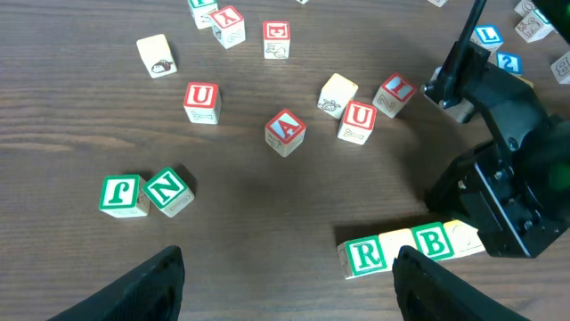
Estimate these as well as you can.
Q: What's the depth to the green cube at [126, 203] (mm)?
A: Roughly 240 millimetres.
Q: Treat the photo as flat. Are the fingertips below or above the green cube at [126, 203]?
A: Below.
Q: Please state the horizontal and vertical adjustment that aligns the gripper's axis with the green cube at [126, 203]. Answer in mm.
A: Left by 134 millimetres, down by 65 millimetres.
